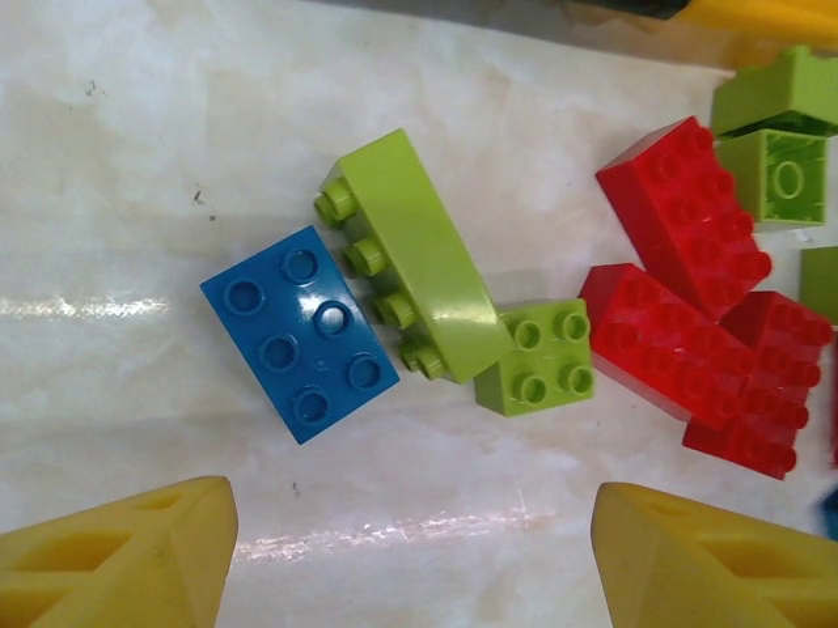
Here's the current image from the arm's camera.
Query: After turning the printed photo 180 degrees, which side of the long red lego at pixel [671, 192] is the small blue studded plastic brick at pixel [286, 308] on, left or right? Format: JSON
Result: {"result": "right"}
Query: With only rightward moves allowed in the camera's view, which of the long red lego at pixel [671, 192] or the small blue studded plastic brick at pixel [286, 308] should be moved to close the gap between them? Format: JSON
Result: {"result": "the small blue studded plastic brick"}
